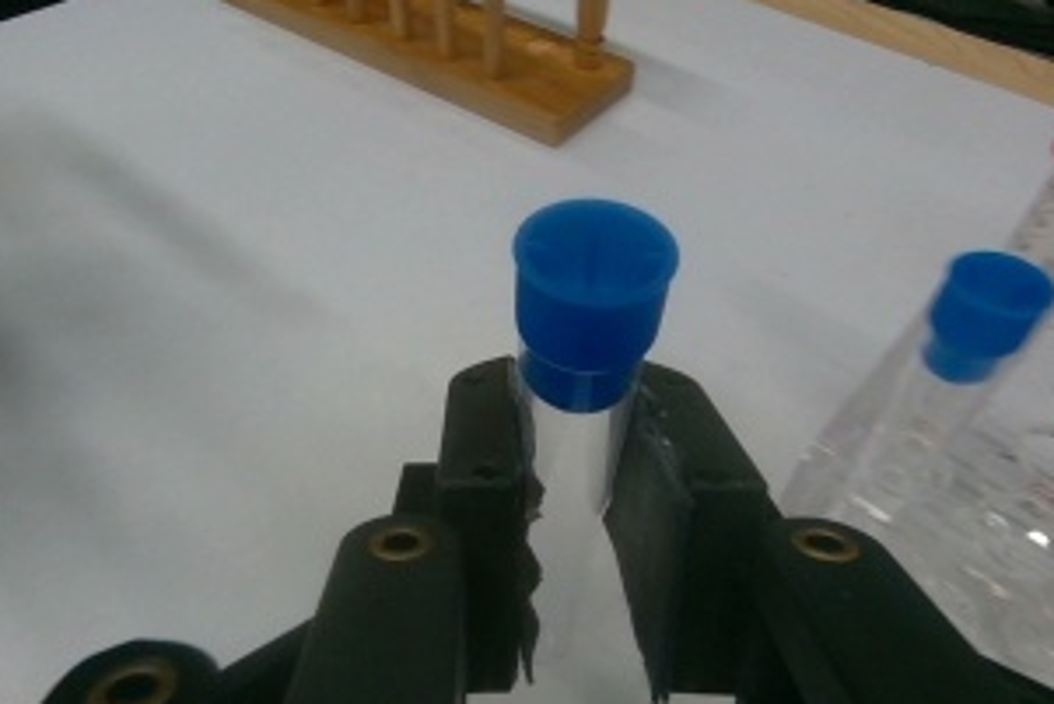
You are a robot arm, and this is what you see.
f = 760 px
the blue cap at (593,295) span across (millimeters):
12
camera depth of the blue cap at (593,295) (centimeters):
6.1
